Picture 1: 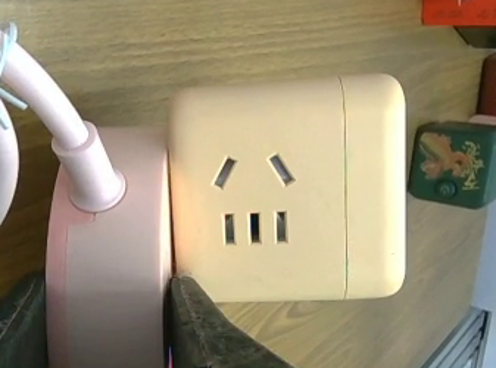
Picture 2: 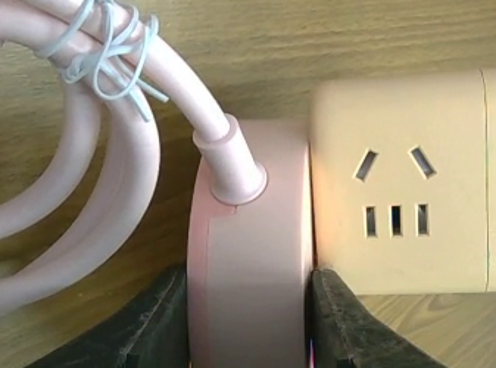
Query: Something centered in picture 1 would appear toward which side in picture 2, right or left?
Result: right
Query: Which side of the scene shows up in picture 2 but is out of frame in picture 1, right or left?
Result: left
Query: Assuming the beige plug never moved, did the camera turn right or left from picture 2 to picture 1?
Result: right
